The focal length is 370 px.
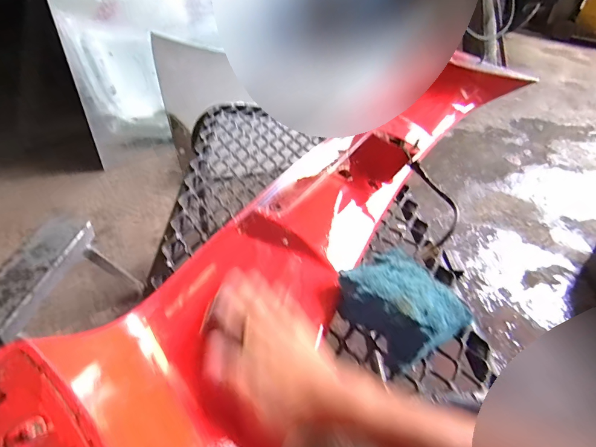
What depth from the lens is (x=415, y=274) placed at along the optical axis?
0.401 metres

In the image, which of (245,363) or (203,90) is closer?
(245,363)

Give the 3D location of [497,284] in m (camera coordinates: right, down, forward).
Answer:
(0.669, 0.205, 1.244)

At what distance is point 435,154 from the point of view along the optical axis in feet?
6.047

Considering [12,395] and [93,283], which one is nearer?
[12,395]

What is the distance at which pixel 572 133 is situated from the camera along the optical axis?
2.360 meters

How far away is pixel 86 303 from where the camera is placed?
1.016 m

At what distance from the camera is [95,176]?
4.999 ft

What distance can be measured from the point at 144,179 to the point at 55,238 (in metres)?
0.731

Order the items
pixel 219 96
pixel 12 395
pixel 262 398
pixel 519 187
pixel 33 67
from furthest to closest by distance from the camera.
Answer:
pixel 519 187, pixel 33 67, pixel 219 96, pixel 262 398, pixel 12 395

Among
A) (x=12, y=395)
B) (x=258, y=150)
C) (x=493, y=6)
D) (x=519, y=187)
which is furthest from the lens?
(x=493, y=6)

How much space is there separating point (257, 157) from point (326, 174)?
0.169 meters

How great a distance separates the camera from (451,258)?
1251 millimetres

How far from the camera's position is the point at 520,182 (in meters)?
1.875

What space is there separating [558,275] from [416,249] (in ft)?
3.604

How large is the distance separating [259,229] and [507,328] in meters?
0.987

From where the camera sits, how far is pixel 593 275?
46.46 inches

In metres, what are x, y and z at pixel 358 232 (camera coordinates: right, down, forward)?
(0.099, 0.014, 0.608)

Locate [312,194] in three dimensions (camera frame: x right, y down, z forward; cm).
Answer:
(2.0, -3.9, 50.9)

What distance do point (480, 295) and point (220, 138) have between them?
37.77 inches

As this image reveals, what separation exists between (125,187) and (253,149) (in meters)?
1.004

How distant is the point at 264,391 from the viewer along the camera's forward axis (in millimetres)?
261

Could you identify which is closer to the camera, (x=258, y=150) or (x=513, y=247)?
(x=258, y=150)
